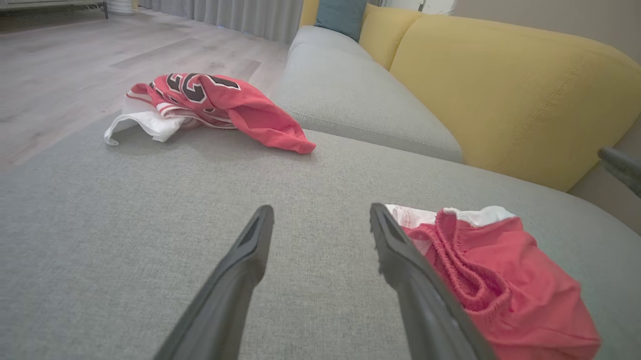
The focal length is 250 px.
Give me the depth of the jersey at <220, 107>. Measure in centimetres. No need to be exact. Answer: About 30 cm.
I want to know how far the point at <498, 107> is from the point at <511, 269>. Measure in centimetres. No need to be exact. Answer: About 63 cm.
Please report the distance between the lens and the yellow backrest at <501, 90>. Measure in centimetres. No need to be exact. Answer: About 66 cm.
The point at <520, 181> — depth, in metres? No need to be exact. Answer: About 0.50 m.
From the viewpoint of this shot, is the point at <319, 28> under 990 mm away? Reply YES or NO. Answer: NO.
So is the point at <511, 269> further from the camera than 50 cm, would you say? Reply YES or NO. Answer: NO.
